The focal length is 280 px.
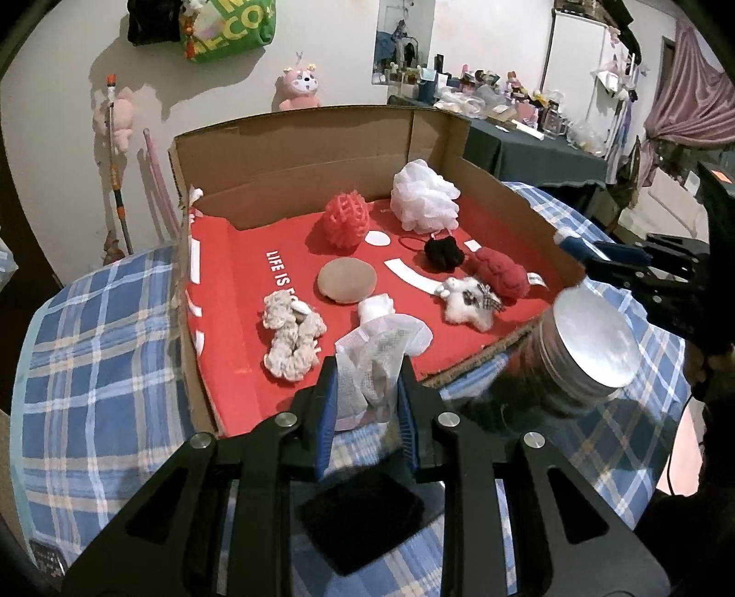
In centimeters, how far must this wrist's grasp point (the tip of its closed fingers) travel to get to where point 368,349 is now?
2.0

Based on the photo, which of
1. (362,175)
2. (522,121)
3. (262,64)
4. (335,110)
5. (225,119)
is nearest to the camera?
(335,110)

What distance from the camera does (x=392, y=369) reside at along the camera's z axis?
0.359ft

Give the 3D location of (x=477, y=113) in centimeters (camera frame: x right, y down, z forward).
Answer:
(46.1, -73.7, 92.7)

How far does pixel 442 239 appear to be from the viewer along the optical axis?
28.7cm

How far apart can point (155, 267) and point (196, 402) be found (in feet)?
0.78

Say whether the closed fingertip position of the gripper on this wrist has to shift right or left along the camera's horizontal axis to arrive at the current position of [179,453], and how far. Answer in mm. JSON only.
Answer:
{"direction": "left", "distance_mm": 51}

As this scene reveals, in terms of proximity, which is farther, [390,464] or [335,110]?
[335,110]

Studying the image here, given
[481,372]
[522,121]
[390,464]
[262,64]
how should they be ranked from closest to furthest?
[390,464] < [481,372] < [262,64] < [522,121]

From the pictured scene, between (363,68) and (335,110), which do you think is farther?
(363,68)

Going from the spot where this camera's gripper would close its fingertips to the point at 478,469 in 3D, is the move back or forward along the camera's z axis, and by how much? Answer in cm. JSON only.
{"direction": "back", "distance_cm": 7.5}

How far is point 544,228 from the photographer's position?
271mm

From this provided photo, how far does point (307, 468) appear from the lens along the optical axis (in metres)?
0.06

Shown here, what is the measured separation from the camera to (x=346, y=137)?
0.30m

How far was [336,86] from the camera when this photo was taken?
967 mm

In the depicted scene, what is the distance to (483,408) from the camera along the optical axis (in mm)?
162

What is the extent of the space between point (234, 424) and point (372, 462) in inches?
3.69

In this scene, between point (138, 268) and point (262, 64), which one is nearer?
point (138, 268)

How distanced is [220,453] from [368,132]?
13.47 inches

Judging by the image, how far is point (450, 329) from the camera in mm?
242

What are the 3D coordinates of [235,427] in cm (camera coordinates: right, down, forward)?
(-8.0, 8.3, 14.9)

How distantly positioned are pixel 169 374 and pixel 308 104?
3.535ft

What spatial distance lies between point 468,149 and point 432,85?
1.423 feet

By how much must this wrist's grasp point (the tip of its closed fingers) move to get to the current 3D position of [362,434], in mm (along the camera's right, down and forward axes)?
(-1, 62, 48)

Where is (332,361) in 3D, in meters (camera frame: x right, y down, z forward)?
(-0.013, 0.028, 0.113)

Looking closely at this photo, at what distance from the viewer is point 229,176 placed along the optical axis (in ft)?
0.87

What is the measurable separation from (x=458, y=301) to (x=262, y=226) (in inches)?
9.56
